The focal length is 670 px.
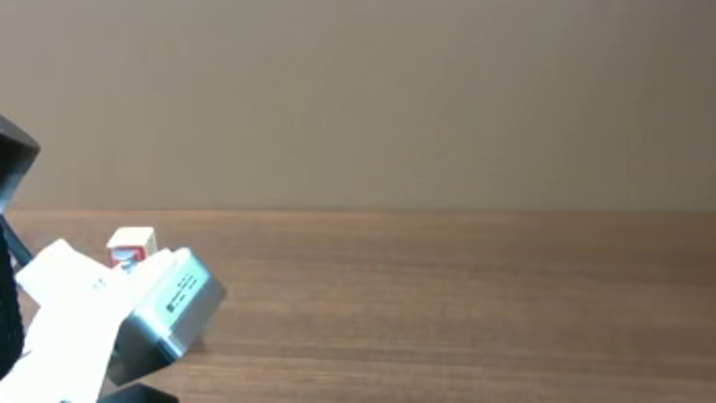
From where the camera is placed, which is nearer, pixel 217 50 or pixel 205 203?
pixel 217 50

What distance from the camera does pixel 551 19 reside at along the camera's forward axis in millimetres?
557

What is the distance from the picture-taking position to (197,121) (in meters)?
0.612

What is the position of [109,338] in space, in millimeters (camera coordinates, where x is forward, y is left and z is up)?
(206, 79, -43)

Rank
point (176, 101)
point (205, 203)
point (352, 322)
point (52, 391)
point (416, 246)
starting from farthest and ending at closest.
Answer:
point (205, 203), point (176, 101), point (416, 246), point (352, 322), point (52, 391)

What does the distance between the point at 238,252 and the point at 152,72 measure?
182 mm

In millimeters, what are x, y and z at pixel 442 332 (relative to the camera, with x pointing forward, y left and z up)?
(445, -57, -88)

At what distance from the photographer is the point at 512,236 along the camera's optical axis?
0.577 metres

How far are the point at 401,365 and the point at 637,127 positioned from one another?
32.9 centimetres

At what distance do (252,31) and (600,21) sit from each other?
0.953 feet

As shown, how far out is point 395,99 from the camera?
0.594 m

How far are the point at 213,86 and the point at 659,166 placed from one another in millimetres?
409

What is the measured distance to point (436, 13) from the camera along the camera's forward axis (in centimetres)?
56.0

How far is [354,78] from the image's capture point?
1.928 feet

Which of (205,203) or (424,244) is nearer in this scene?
(424,244)

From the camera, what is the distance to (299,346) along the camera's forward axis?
1.420ft

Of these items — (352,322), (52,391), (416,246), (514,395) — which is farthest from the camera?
(416,246)

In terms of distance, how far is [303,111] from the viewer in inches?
23.74

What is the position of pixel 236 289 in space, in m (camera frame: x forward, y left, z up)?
(0.502, 0.093, -0.067)

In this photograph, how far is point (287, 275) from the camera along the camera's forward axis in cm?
52.1

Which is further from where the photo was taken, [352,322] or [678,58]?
[678,58]

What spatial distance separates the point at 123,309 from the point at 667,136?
0.525 meters

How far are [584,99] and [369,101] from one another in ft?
0.613
